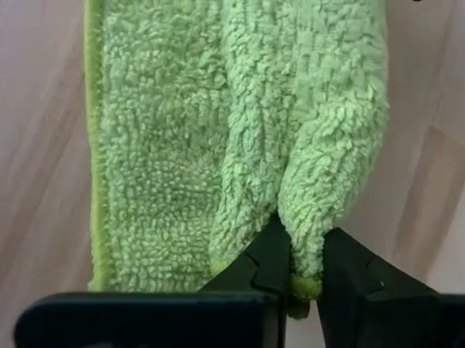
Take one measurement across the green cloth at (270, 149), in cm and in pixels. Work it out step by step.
Physical span ≈ 9.3 cm
Endpoints: (91, 149), (378, 149)
Apparent span = 378 − 91 = 287 px
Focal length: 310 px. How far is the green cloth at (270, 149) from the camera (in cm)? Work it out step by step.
Depth = focal length × physical span ÷ apparent span = 310 × 9.3 ÷ 287 = 10.0 cm
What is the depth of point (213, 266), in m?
0.102
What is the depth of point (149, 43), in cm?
10.4
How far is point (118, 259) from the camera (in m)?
0.104
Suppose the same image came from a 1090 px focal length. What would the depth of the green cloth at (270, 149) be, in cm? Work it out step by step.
Depth = focal length × physical span ÷ apparent span = 1090 × 9.3 ÷ 287 = 35.3 cm
